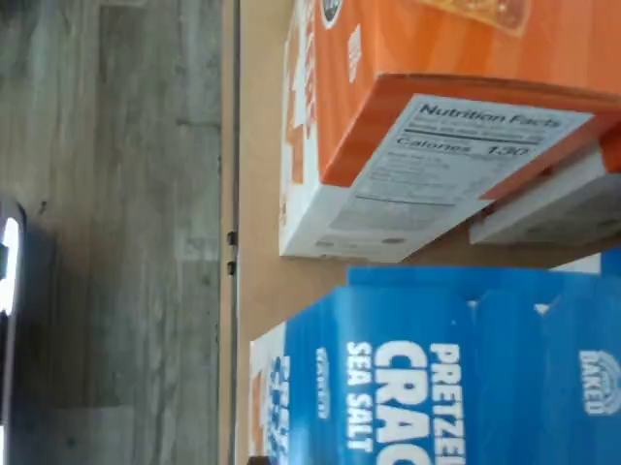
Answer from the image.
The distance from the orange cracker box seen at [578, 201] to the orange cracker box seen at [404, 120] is 0.15 m.
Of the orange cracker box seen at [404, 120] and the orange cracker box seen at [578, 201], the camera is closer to the orange cracker box seen at [404, 120].
